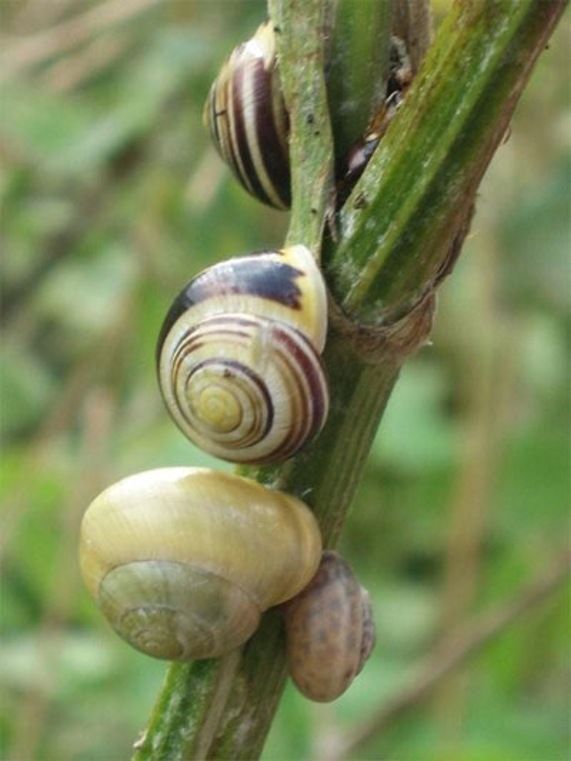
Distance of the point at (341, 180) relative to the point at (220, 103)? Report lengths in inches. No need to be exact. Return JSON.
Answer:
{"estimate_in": 1}
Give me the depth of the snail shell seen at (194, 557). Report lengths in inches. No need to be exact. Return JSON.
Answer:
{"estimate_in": 7}
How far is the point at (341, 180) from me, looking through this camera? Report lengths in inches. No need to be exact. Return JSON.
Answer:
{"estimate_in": 6}
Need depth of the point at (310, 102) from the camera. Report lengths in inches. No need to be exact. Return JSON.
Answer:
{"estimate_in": 6}
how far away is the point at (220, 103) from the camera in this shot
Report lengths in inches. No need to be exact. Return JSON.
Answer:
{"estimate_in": 7}
